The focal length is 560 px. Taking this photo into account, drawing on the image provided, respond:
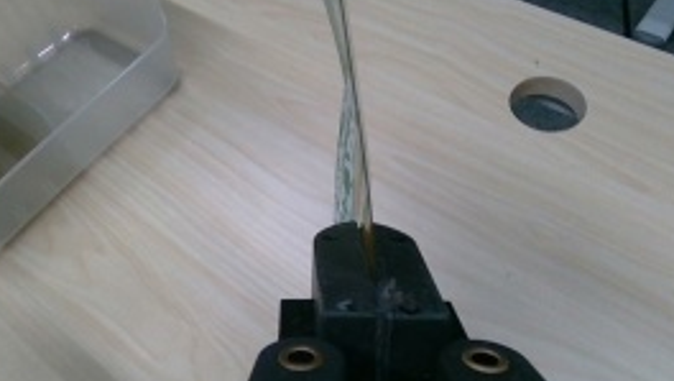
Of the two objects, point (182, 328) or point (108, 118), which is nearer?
point (182, 328)

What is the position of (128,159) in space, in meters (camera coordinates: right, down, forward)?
(-0.148, -0.022, 0.389)

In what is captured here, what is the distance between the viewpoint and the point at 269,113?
40.3cm

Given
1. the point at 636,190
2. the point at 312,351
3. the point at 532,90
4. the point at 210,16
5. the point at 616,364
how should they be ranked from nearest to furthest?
the point at 312,351, the point at 616,364, the point at 636,190, the point at 532,90, the point at 210,16

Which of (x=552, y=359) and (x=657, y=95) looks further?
(x=657, y=95)

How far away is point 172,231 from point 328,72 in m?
0.17

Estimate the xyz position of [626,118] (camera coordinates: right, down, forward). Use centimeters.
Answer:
(18.8, -4.6, 37.6)

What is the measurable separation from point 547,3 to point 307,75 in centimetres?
124.0

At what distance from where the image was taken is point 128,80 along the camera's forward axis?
0.37 m

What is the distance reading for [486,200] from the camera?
349mm

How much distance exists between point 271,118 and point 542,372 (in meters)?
0.24

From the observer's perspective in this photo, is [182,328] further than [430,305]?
Yes

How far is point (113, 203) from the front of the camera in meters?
0.37

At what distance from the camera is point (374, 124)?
0.39m

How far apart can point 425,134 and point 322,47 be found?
11.5 centimetres

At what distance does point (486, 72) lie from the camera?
0.41 metres

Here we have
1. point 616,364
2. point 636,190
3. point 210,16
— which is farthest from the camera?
point 210,16

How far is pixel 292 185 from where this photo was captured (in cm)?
36.7

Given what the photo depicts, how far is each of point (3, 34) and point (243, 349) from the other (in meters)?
0.32

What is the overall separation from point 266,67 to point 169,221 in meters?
0.14

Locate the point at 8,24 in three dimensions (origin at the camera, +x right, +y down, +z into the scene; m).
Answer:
(-0.255, -0.129, 0.422)

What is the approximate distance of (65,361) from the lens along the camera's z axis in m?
0.31

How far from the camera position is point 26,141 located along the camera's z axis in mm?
407
